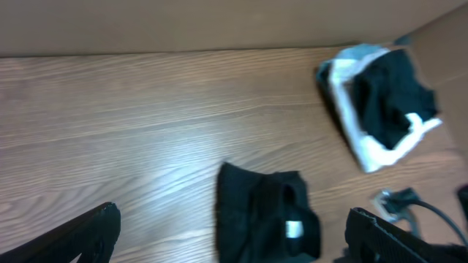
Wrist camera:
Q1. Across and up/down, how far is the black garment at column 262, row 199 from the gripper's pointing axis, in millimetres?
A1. It's 51 millimetres right and 238 millimetres down.

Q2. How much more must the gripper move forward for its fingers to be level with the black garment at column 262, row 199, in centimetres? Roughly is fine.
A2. The black garment at column 262, row 199: 27 centimetres.

